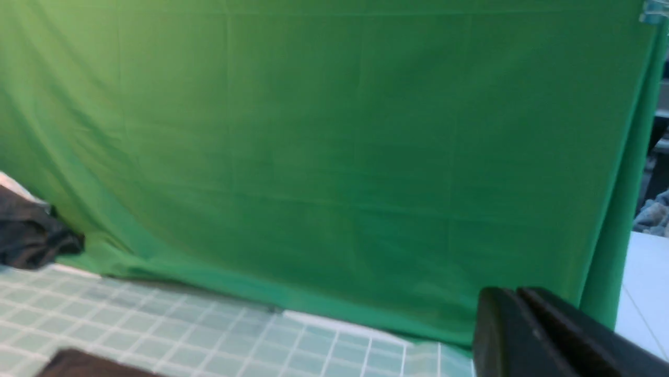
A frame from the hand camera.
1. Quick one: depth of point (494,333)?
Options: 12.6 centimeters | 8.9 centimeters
8.9 centimeters
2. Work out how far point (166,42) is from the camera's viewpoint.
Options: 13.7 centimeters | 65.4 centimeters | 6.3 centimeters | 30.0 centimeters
65.4 centimeters
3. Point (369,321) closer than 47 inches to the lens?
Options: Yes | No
Yes
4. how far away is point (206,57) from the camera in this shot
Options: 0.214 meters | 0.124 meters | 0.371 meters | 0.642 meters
0.642 meters
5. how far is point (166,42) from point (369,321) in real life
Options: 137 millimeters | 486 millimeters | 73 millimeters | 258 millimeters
486 millimeters
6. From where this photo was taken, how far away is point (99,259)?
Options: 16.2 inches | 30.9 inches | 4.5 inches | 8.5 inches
30.9 inches
